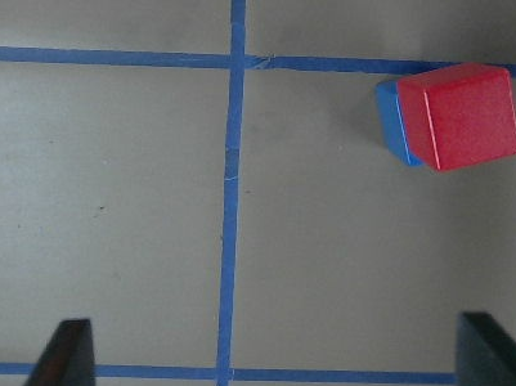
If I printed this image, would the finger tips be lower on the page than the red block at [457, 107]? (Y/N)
Y
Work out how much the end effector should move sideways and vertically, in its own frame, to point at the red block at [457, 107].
right by 11.9 cm, up by 4.5 cm
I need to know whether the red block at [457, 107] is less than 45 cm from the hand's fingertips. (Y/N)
Y
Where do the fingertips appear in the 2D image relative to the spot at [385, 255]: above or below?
below
